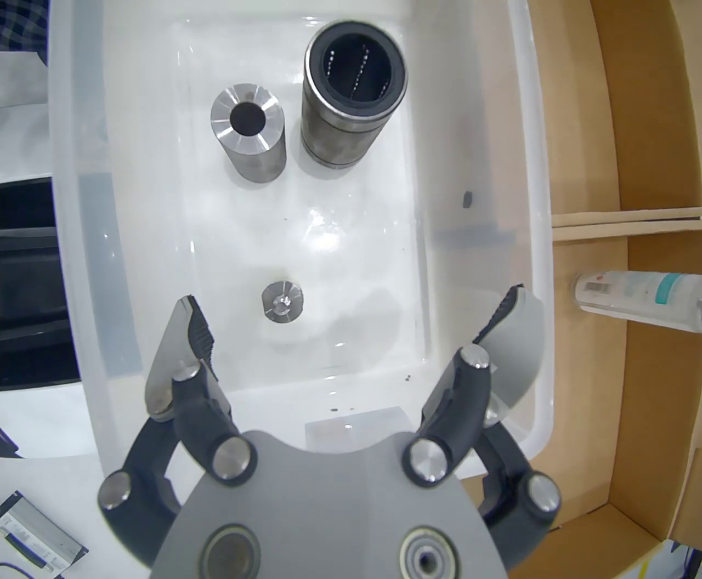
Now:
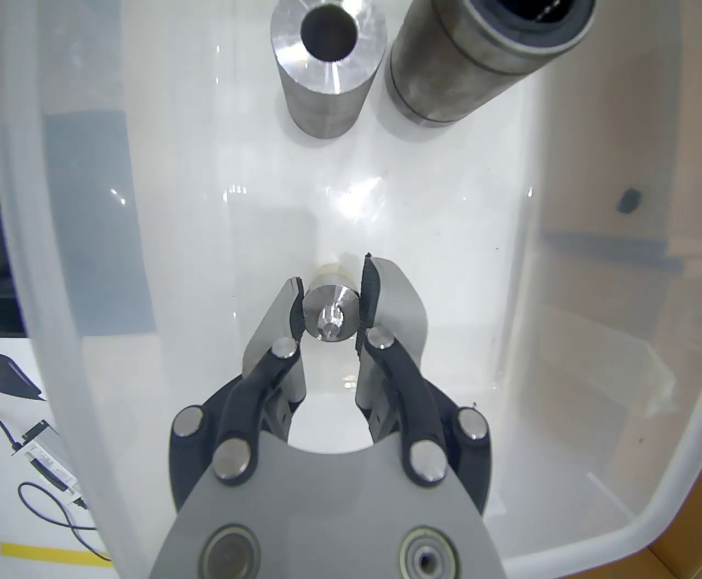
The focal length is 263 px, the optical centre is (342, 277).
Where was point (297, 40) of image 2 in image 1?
[228, 123]
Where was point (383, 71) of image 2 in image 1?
[298, 136]
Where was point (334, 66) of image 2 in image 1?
[253, 137]
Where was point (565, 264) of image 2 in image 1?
[448, 252]
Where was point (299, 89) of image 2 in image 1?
[233, 153]
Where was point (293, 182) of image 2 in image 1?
[242, 215]
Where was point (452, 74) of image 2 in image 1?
[330, 136]
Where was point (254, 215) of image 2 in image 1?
[214, 242]
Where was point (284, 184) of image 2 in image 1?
[235, 217]
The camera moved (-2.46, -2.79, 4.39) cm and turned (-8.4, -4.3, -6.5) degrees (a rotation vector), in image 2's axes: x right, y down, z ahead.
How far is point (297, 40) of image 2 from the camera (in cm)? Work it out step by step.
Match in image 1: (228, 123)
Lens distortion: too large to triangulate
Depth by eye ≈ 8.0 cm
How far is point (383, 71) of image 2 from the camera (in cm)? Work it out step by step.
Match in image 1: (298, 136)
Lens distortion: too large to triangulate
Depth by eye ≈ 12.8 cm
